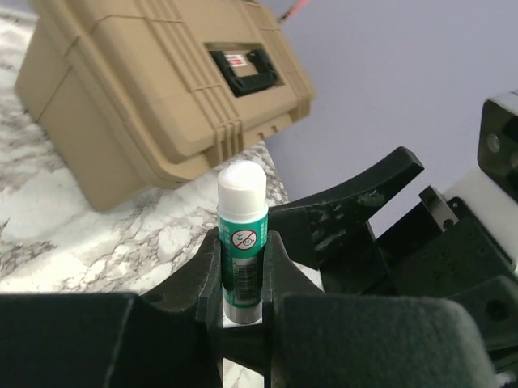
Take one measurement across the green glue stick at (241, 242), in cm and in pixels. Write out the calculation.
Physical span ≈ 1.7 cm
Edges: (222, 242), (265, 242)
Span in the image = 265 - 222 = 43 px
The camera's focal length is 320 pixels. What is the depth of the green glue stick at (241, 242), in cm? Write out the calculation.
Distance = focal length · physical span / span in the image = 320 · 1.7 / 43 = 12.7 cm
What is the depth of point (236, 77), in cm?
42.2
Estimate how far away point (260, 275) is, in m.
0.092
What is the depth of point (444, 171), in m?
0.663
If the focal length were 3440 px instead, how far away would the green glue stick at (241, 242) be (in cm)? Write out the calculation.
Distance = focal length · physical span / span in the image = 3440 · 1.7 / 43 = 136.0 cm
